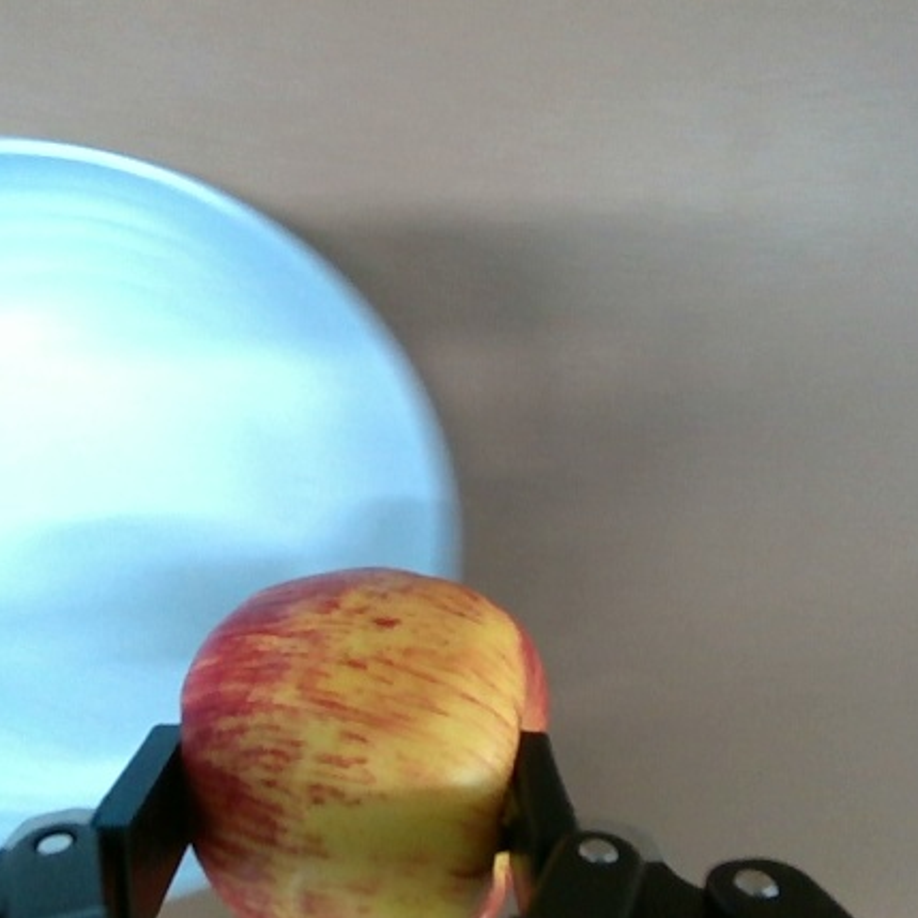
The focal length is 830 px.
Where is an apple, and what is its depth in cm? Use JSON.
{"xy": [358, 707], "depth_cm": 13.4}
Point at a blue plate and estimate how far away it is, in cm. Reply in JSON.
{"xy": [43, 403], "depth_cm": 20.9}
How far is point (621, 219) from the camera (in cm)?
23.4
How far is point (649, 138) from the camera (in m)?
0.23
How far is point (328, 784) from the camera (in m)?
0.13
